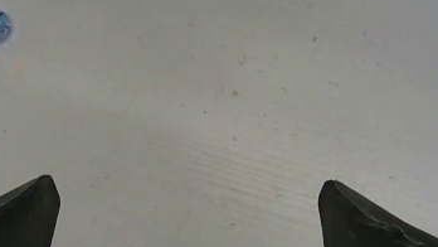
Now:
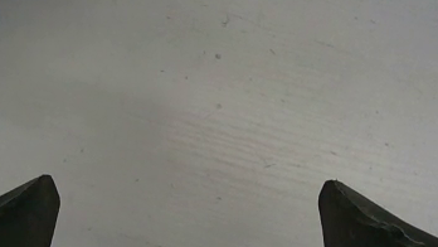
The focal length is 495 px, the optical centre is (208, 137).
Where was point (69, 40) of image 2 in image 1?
[99, 76]
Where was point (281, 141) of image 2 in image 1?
[292, 173]
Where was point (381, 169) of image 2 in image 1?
[386, 201]
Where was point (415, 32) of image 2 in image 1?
[418, 74]
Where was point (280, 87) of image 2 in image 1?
[291, 122]
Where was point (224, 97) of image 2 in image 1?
[240, 131]
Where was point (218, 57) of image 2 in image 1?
[235, 94]
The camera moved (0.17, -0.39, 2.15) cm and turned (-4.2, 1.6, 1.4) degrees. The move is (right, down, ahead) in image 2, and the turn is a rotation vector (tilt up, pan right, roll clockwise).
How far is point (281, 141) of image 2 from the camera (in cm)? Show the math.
In image 1: (292, 173)
Lens distortion: small
With the camera's turn undone = (292, 173) rotated by (4.2, -1.6, -1.4) degrees = (278, 135)
Parallax in y = 135 - 141 = -6 px, too small to triangulate
Depth ≈ 26.6 cm
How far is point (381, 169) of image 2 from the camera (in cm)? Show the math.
In image 1: (386, 201)
Lens distortion: small
With the camera's turn undone = (386, 201) rotated by (4.2, -1.6, -1.4) degrees = (371, 160)
Parallax in x = 371 - 381 = -10 px
Pixels from centre = 371 - 208 = 163 px
Depth = (focal length · move right - pixels from centre · move ahead) / parallax = (495 · 0.17 - 163 · 2.15) / (-10) = (84.15 - 350.45) / (-10) = -266.3 / (-10) = 26.6 cm
